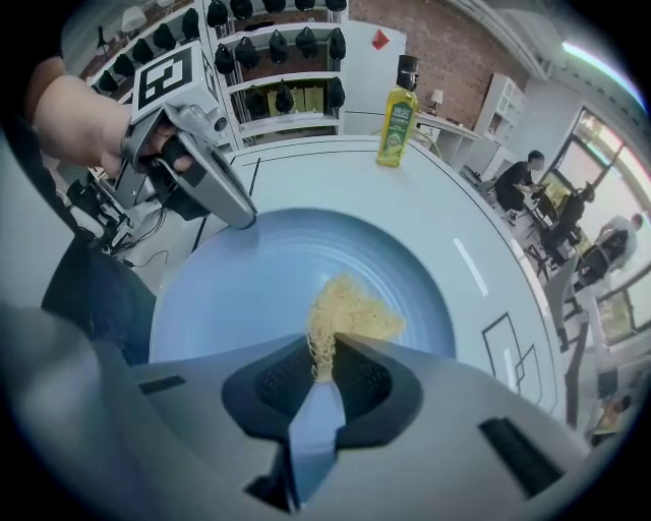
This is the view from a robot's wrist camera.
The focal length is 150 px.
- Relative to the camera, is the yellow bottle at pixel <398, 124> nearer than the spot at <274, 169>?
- yes
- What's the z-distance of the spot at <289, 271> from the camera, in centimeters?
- approximately 15.2 cm
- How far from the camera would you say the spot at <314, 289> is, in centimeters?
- approximately 14.5 cm
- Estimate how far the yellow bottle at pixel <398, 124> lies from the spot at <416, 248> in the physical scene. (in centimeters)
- approximately 22.0 cm
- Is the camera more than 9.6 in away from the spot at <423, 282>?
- no
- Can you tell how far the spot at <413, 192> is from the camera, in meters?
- approximately 0.234 m
